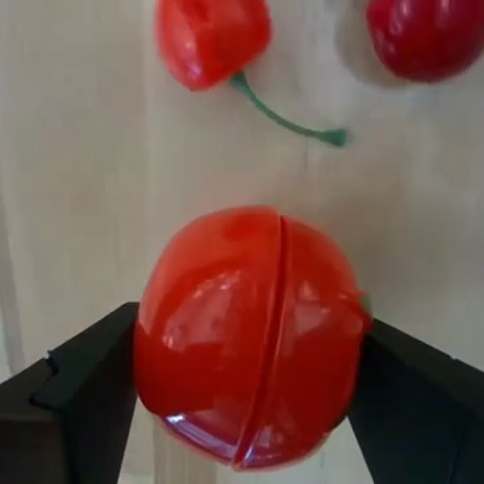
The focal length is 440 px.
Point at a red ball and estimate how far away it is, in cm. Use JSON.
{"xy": [252, 328], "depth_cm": 7.5}
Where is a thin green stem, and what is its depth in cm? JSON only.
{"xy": [332, 136], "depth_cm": 11.2}
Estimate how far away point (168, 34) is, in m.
0.096
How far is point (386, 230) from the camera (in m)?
0.118
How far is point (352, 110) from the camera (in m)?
0.110
